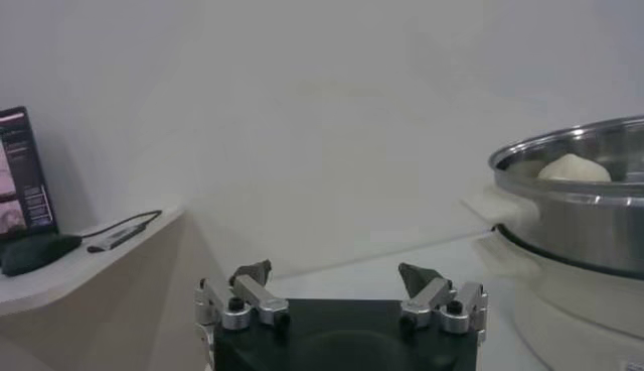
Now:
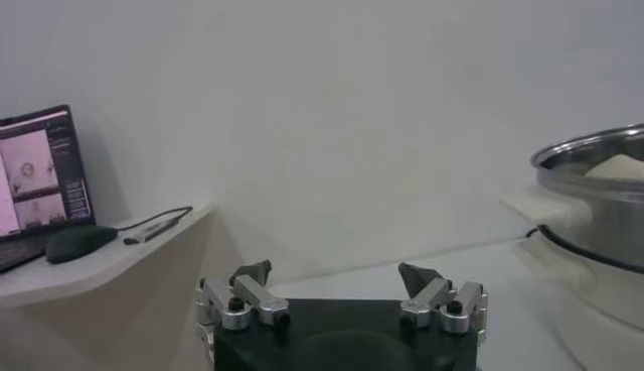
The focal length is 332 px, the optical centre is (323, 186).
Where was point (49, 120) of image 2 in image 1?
[4, 123]
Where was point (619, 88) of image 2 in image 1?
[572, 89]
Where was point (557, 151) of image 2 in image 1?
[513, 152]
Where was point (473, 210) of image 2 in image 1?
[441, 207]
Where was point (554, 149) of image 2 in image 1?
[510, 150]
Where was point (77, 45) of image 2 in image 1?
[32, 44]
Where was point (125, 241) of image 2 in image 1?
[88, 249]
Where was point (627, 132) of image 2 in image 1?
[575, 132]
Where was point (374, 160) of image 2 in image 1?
[345, 160]
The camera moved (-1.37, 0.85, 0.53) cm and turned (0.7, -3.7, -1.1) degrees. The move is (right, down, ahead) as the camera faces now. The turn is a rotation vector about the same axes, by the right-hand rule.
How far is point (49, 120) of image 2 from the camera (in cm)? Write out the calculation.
Same point in image 1: (4, 123)
Lens distortion: small
Without the rotation = (4, 123) rotated by (-0.7, 3.7, 1.1) degrees = (45, 125)
Disparity in y = 125 - 120 = 5 px, too small to triangulate
Estimated depth ≈ 66.2 cm
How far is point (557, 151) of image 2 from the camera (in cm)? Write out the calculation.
Same point in image 1: (513, 152)
Lens distortion: small
Without the rotation = (513, 152) rotated by (-0.7, 3.7, 1.1) degrees = (543, 159)
Disparity in x = 543 - 557 = -14 px
Pixels from centre = 543 - 323 = 220 px
Depth = (focal length * move right - pixels from centre * move ahead) / disparity = (332 * (-1.37) - 220 * 0.53) / (-14) = (-454.84 - 116.6) / (-14) = -571.44 / (-14) = 40.8 cm
